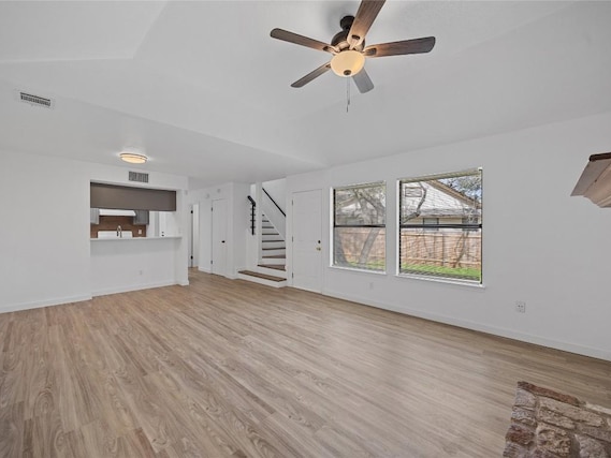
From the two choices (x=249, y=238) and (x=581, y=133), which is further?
(x=249, y=238)

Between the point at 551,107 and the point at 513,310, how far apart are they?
227 cm

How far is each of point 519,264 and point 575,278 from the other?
48 cm

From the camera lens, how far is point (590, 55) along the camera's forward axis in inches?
95.6

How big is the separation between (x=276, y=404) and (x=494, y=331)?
295 cm

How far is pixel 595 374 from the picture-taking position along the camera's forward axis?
2.61 meters

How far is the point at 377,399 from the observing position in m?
2.16

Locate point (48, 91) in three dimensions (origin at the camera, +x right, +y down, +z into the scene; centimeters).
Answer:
(-224, -120, 234)

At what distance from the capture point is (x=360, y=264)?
505 cm

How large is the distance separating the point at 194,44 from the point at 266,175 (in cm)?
395

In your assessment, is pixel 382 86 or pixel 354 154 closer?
pixel 382 86

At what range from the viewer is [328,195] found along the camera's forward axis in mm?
5425

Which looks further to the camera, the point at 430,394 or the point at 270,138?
the point at 270,138

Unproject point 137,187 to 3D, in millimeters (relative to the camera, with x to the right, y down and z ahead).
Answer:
(-3503, -874, 5669)

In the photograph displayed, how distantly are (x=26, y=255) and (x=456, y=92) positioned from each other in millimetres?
6404

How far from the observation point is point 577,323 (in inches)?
120

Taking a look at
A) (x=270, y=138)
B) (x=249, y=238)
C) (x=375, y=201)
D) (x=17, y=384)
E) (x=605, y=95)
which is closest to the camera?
(x=17, y=384)

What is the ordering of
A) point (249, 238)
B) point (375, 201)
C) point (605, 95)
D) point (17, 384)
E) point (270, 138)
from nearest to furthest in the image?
point (17, 384)
point (605, 95)
point (270, 138)
point (375, 201)
point (249, 238)

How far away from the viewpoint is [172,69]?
2.50 metres

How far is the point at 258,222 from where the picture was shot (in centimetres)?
712

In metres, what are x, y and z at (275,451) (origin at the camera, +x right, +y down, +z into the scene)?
(-0.18, 1.31, 1.63)

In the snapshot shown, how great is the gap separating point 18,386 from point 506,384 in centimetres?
405

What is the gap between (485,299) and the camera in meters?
3.60
